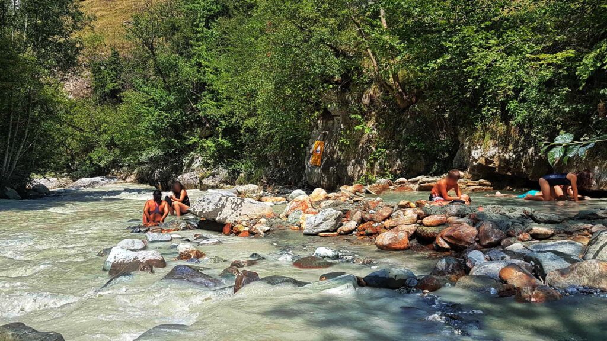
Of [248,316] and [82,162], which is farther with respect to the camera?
[82,162]

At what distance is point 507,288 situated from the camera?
3.24 metres

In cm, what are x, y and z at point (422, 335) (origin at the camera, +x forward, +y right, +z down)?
(259, 82, 113)

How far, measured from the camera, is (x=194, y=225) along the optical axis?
8672 mm

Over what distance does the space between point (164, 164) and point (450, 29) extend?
2154 cm

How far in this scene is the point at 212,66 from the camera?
23.3 meters

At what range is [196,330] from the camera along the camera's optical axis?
2.72m

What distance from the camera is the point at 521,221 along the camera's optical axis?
541 cm

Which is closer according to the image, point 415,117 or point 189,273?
point 189,273

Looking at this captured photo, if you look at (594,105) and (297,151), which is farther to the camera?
(297,151)

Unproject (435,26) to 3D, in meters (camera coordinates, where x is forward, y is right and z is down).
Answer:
(11.27, 3.94, -4.31)

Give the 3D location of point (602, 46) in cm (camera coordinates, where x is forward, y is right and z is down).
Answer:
(756, 599, -249)

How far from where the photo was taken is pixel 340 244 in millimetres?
6164

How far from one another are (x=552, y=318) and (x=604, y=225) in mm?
2890

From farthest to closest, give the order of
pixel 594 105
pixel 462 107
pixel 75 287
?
pixel 462 107 > pixel 594 105 > pixel 75 287

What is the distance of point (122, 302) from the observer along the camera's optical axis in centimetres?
340

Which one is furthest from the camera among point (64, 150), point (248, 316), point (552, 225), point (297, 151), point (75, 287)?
point (64, 150)

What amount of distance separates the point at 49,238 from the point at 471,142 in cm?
1065

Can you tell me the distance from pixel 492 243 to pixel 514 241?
249mm

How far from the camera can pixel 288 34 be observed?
14.5m

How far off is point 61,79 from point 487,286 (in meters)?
24.2

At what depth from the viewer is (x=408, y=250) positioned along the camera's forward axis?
17.6ft

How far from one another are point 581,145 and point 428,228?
13.8ft
